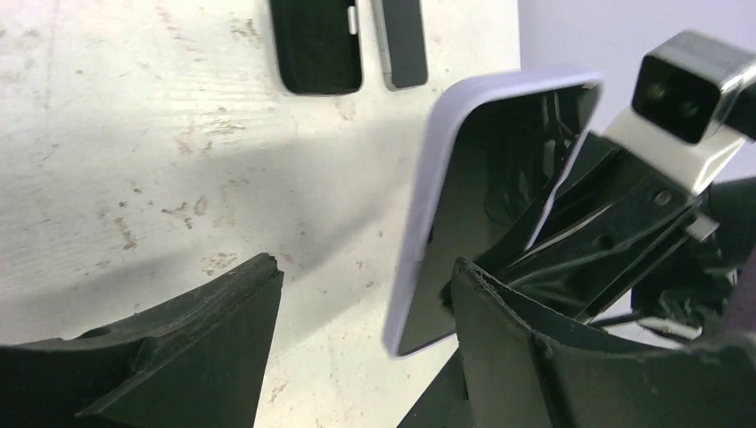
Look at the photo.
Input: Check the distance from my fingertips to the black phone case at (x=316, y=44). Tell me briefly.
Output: Roughly 18.1 centimeters.
